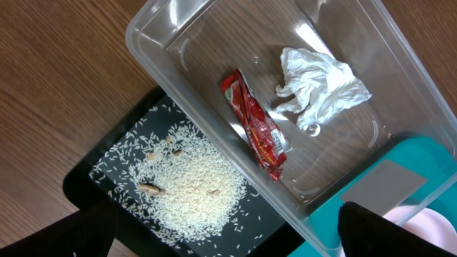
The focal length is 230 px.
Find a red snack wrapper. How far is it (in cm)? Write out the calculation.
Position in the image: (268, 143)
Edge pixels: (230, 74), (280, 165)
Size in pixels = sqrt((280 - 230)^2 + (165 - 74)^2) = 104 px
Physical size: about 12.8 cm
Depth = focal length * physical size / size in pixels = 230 * 12.8 / 104 = 28.3 cm
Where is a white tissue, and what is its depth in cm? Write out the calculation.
Position in the image: (323, 83)
Edge pixels: (319, 122), (329, 55)
Size in pixels = sqrt((329 - 319)^2 + (122 - 55)^2) = 68 px
Physical size: about 7.9 cm
Depth = focal length * physical size / size in pixels = 230 * 7.9 / 68 = 26.7 cm
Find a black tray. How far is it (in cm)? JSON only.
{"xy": [84, 192], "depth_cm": 29.6}
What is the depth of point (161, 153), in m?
0.30
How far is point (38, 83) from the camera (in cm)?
28.1
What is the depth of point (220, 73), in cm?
29.0
